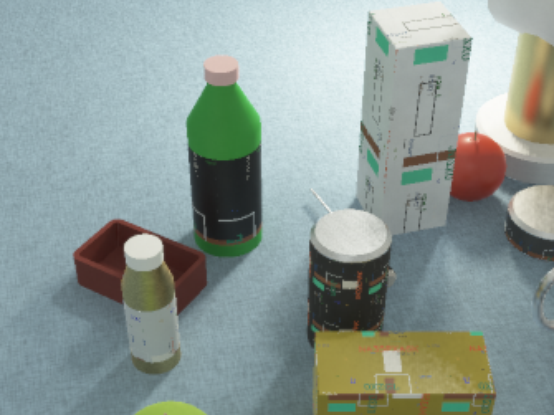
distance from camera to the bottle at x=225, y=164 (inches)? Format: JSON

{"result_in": 35.1}

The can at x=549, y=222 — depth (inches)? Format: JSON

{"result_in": 37.2}

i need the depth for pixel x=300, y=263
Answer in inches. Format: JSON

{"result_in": 37.5}

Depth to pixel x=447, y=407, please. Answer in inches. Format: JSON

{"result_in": 28.8}

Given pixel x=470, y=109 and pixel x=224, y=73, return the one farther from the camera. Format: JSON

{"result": "pixel x=470, y=109"}

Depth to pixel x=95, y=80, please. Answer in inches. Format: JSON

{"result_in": 47.9}

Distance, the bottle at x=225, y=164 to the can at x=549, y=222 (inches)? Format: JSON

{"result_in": 12.4}

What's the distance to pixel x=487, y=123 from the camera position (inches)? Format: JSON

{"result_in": 42.5}

